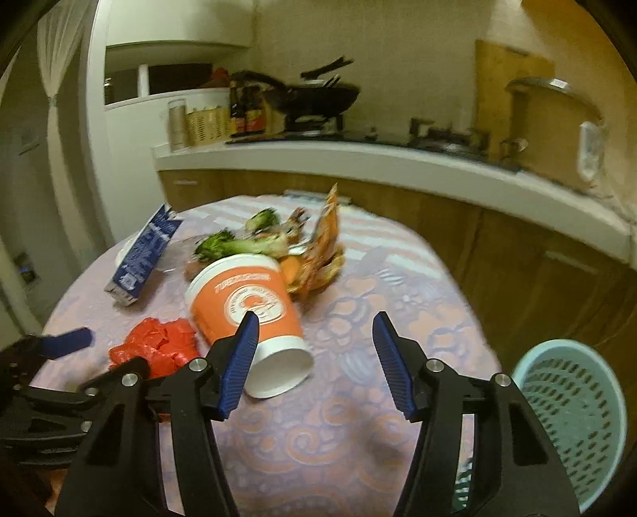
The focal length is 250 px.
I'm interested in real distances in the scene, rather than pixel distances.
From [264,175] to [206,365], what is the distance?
490 millimetres

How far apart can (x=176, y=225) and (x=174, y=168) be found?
545 mm

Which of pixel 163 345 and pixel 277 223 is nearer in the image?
pixel 163 345

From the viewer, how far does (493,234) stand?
32.2 cm

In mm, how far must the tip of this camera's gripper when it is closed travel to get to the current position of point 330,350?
70

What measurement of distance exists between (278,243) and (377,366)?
0.478ft

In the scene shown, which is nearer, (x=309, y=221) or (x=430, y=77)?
(x=309, y=221)

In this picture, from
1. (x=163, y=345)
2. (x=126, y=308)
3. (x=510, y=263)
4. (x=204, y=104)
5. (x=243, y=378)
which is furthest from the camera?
(x=204, y=104)

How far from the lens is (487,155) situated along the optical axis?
47.2 cm

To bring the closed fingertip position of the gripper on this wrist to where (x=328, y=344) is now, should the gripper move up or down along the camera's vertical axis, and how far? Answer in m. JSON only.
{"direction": "down", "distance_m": 0.034}

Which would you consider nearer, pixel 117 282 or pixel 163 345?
pixel 163 345

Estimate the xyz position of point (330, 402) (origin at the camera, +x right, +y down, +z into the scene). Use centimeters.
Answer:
(0.8, 10.0, 15.0)

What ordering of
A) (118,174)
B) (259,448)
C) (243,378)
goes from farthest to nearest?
(118,174) > (259,448) > (243,378)

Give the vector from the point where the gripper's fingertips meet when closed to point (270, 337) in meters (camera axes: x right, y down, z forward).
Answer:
(-0.030, 0.011, 0.013)

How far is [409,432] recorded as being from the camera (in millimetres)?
126

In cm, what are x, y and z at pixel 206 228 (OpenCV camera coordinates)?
(-19.0, -5.1, 38.3)

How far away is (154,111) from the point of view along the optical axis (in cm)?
62.6

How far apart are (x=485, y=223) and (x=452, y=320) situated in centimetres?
21.3

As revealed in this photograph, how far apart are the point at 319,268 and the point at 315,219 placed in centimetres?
20.5

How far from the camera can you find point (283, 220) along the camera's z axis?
38.6 cm

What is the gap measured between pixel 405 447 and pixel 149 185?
999mm

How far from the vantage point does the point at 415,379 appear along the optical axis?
0.223ft

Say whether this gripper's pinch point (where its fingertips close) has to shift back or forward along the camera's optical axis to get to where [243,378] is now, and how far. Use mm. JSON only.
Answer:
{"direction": "back", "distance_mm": 39}

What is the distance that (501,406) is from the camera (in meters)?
0.05

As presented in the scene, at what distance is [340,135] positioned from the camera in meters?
0.52

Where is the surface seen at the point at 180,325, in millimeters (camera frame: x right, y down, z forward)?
(-115, 55, 176)

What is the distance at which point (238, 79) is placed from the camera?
38.9 cm
